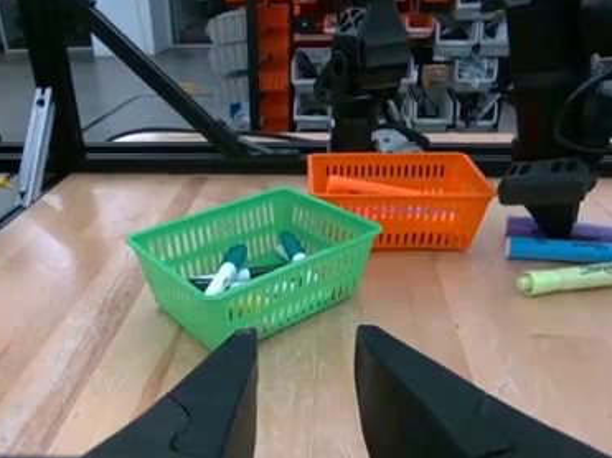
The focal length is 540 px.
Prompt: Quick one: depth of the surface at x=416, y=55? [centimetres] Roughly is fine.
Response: About 215 cm

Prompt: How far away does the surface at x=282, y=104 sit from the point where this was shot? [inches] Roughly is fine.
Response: About 102 in

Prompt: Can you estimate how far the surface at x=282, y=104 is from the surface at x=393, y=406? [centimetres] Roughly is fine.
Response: About 258 cm

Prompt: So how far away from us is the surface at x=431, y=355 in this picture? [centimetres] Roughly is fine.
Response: About 34 cm

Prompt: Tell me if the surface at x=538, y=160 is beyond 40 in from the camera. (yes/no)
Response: No

